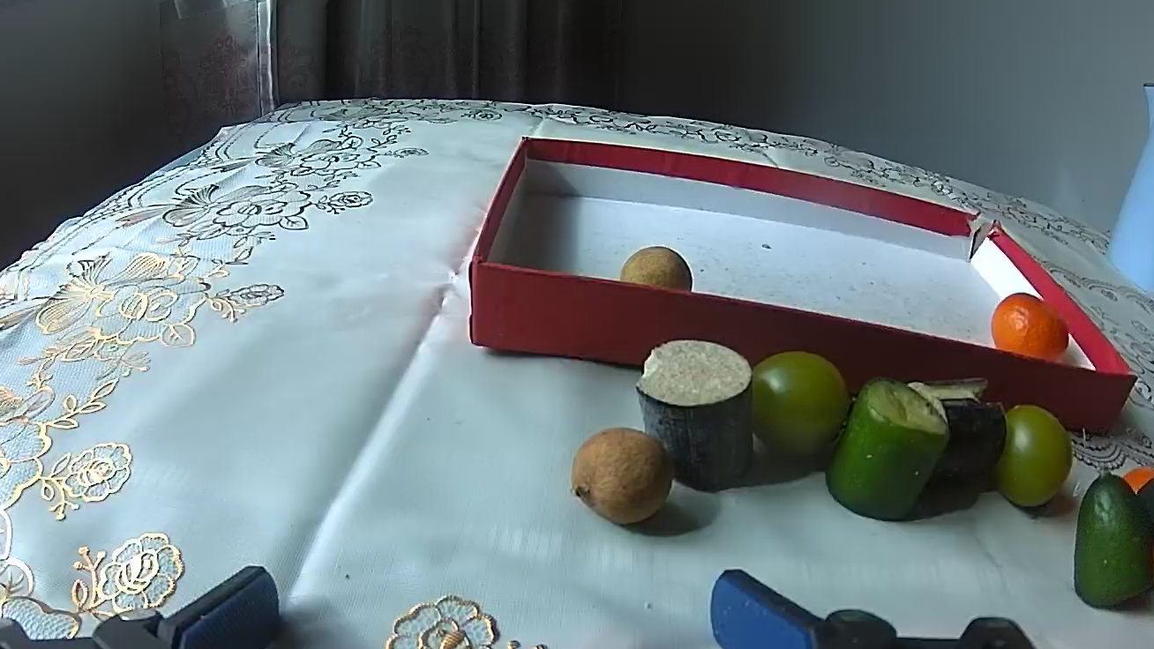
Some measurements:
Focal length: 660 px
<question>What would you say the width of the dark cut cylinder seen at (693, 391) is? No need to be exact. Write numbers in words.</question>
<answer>three centimetres</answer>
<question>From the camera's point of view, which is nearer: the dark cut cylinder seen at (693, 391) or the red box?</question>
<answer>the dark cut cylinder</answer>
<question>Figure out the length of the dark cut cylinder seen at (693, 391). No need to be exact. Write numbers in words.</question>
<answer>four centimetres</answer>
